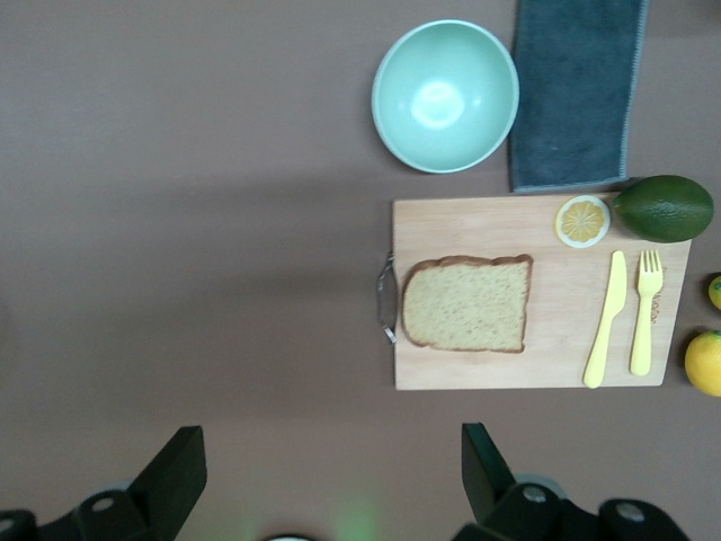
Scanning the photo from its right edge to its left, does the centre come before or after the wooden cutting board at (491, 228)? After.
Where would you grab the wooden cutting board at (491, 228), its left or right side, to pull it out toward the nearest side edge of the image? Right.
